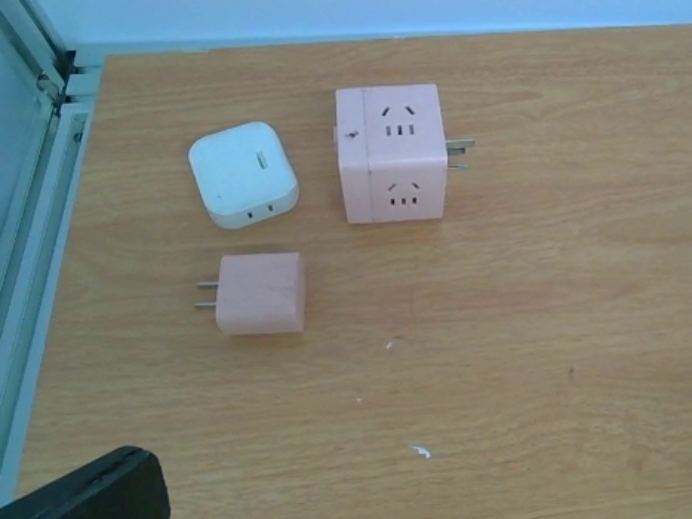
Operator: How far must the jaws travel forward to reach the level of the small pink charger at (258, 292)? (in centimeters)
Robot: Approximately 19.9 cm.
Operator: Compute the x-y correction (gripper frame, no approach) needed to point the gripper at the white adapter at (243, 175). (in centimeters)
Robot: It's 12.0 cm to the left and 2.7 cm down in the gripper's frame.
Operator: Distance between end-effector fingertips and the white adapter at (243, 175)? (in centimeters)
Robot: About 30.0 cm from the white adapter at (243, 175).
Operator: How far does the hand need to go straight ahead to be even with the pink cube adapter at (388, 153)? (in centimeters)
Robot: Roughly 23.8 cm.
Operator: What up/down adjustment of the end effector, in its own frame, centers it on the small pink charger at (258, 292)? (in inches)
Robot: Shift 2.7 in down.
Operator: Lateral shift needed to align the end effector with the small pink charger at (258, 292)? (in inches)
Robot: Approximately 3.7 in to the left.
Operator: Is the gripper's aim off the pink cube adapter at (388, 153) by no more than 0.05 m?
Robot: yes
